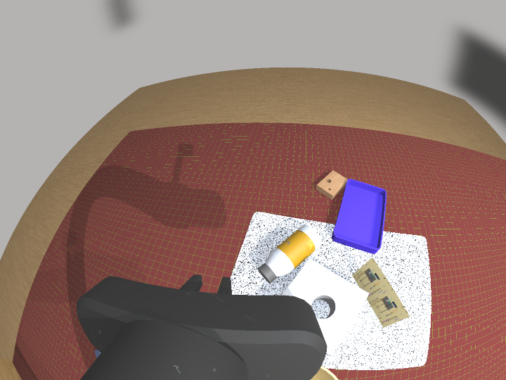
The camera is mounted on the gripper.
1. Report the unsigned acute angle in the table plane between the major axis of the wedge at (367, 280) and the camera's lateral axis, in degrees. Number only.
69
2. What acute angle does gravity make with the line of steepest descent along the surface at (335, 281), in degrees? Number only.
90
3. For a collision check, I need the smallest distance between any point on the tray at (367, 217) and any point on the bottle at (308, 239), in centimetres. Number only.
3.1
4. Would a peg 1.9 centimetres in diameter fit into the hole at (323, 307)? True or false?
True
